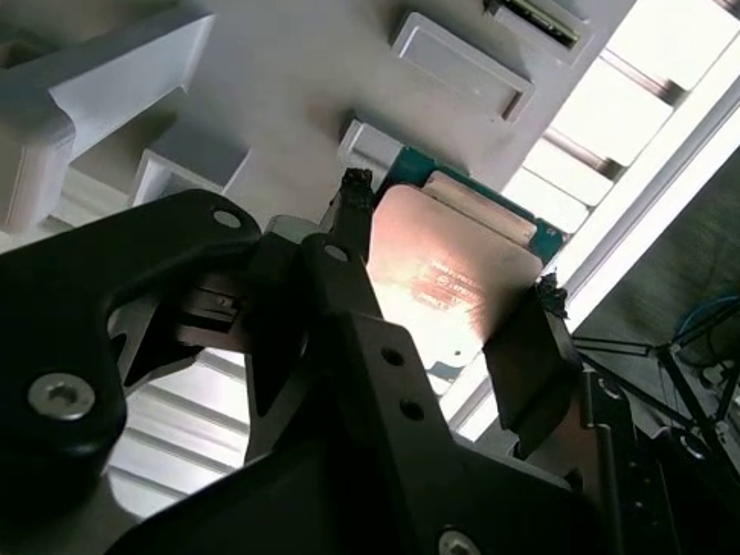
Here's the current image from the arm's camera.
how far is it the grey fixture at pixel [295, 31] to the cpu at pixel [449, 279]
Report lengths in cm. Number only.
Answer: 14.7
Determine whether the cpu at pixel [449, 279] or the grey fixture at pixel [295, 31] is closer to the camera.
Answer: cpu
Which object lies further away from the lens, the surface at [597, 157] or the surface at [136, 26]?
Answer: surface at [597, 157]
